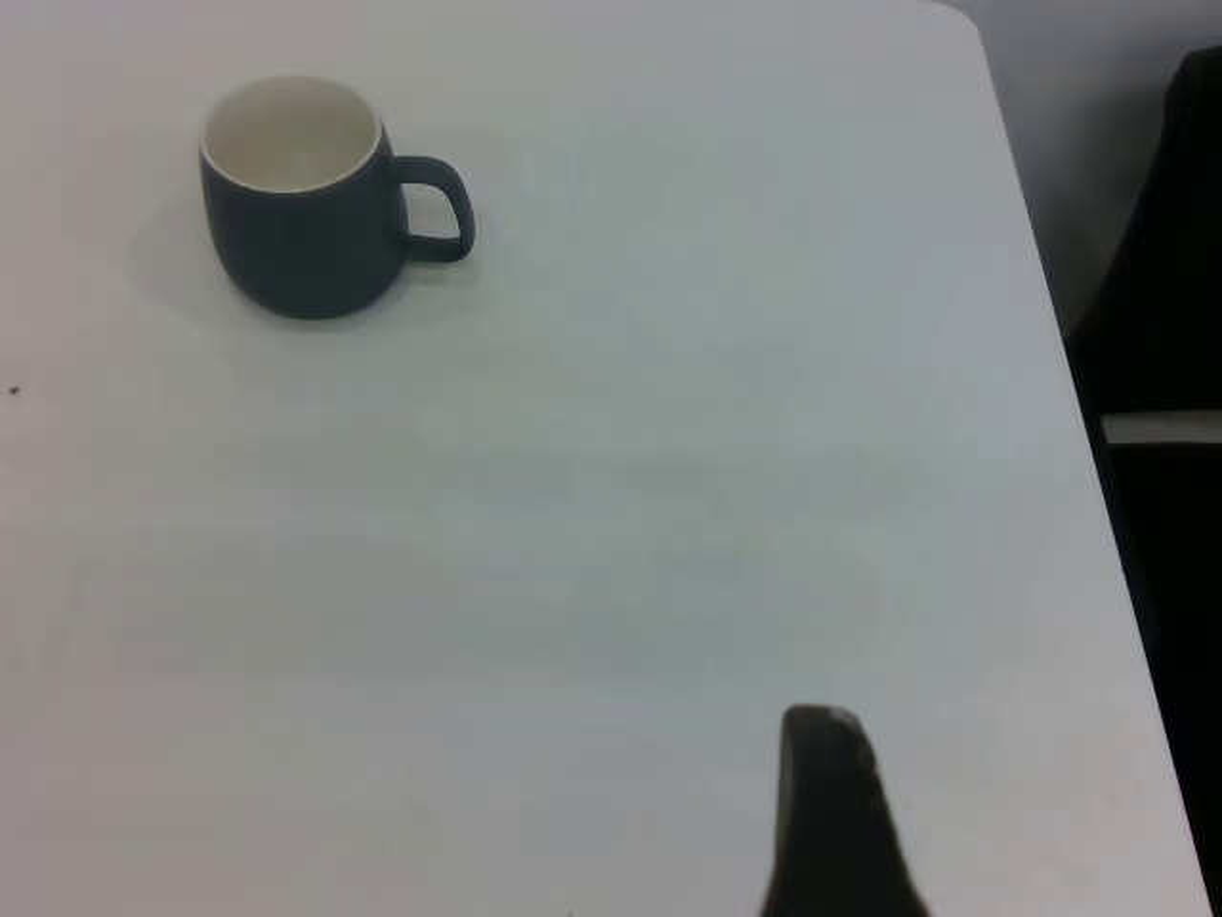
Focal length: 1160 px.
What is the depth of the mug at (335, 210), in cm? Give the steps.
True span ~ 11.3 cm
Opposite edges: (271, 79), (377, 295)
Span in the image = sqrt((377 - 271)**2 + (295 - 79)**2) = 241 px
Depth = focal length * true span / span in the image = 1160 * 11.3 / 241 = 54.4 cm
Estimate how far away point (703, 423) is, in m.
0.563
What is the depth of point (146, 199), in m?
0.614
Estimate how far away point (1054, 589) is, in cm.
52.8
